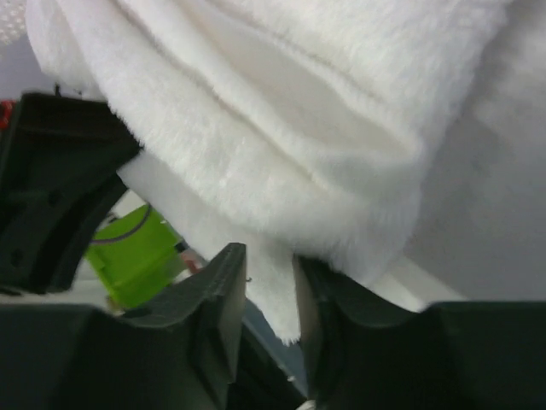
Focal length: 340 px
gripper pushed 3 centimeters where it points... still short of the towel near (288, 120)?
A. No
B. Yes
A
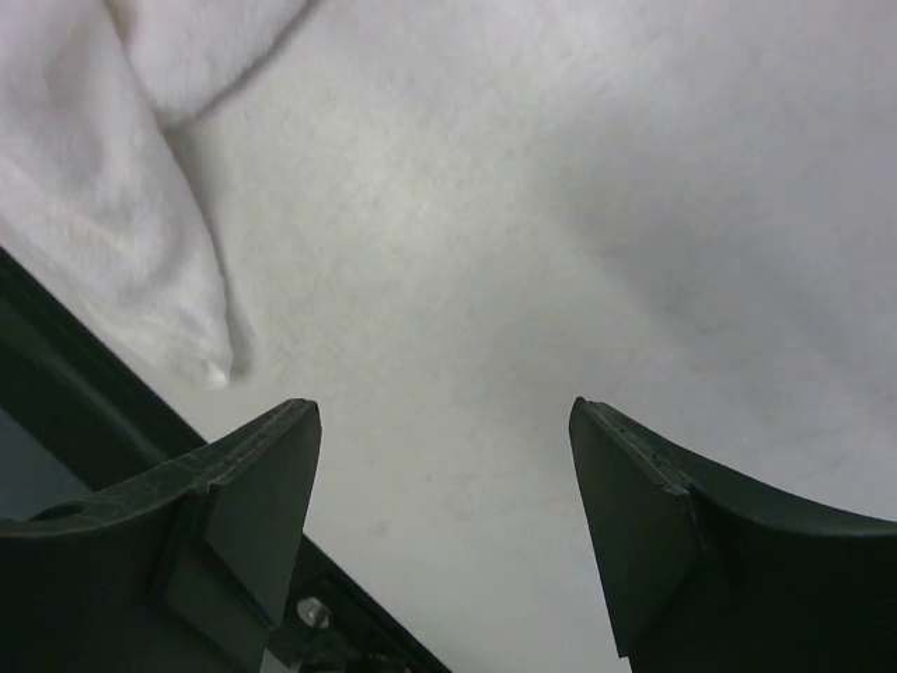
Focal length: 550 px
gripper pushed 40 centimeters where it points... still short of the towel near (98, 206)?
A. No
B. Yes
A
